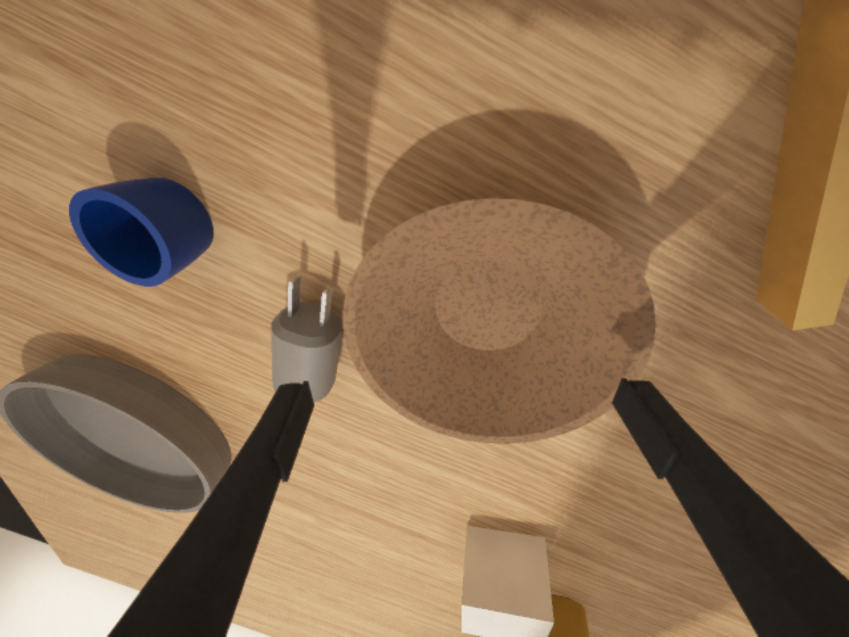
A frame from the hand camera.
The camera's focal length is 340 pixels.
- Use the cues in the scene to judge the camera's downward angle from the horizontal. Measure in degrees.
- around 54 deg
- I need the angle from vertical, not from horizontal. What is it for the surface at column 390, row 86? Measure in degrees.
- around 90 deg
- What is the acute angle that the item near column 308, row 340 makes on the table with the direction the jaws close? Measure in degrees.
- around 75 deg
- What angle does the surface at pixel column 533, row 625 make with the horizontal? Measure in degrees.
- around 1 deg
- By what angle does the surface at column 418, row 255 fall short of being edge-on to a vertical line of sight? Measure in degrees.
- around 44 deg
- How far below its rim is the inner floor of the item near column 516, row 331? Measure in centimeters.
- around 2.4 centimetres
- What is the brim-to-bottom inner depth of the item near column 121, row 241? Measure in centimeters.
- around 2.2 centimetres
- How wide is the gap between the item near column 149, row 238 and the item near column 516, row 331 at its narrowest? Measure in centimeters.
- around 6.1 centimetres
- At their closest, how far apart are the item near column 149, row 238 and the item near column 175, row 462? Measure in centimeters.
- around 9.4 centimetres
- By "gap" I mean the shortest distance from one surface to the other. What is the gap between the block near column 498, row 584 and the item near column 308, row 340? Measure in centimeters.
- around 15.0 centimetres
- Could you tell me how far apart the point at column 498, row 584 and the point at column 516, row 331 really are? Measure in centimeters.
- around 16.9 centimetres
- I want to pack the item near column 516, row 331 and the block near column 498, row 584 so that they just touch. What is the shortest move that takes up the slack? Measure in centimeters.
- around 12.8 centimetres
